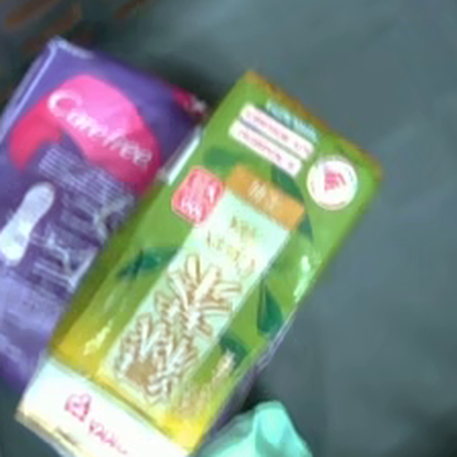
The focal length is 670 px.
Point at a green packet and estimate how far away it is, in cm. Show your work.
Location: (202, 276)
Endpoints: (72, 456), (319, 123)
Size in the image = √((319 − 72)² + (456 − 123)²) = 415 px
Real size ≈ 13.0 cm
Depth = focal length × real size / size in the image = 670 × 13.0 / 415 = 21.0 cm
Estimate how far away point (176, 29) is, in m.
0.277
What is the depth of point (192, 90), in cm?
28.1
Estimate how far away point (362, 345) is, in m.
0.290
